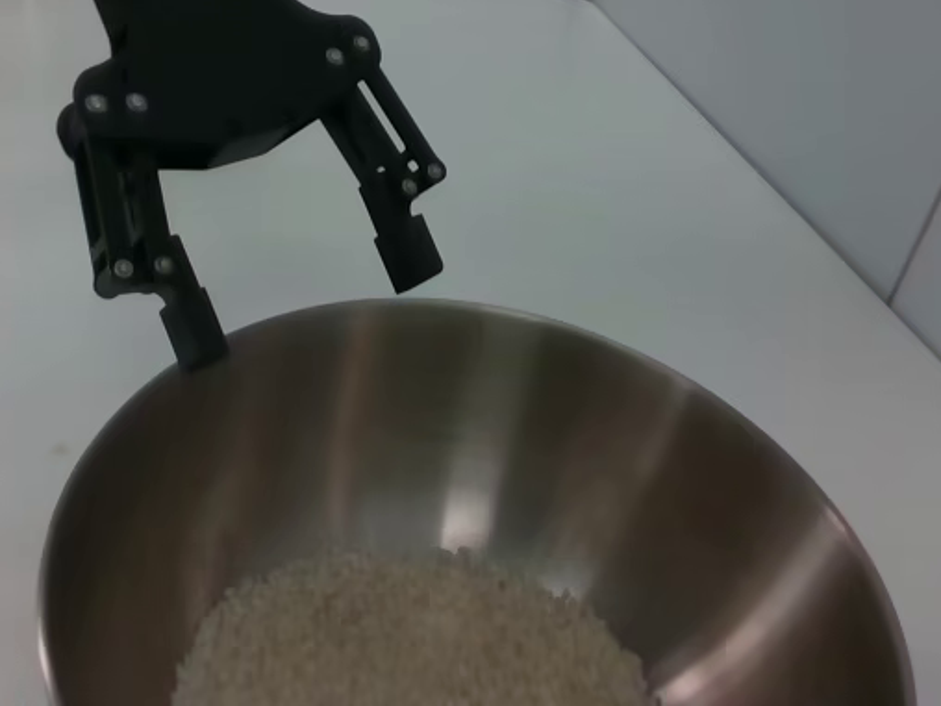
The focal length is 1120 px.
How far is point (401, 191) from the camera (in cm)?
33.0
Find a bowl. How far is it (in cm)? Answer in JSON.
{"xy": [367, 427], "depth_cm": 38.8}
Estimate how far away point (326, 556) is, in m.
0.374
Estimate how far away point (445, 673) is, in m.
0.343
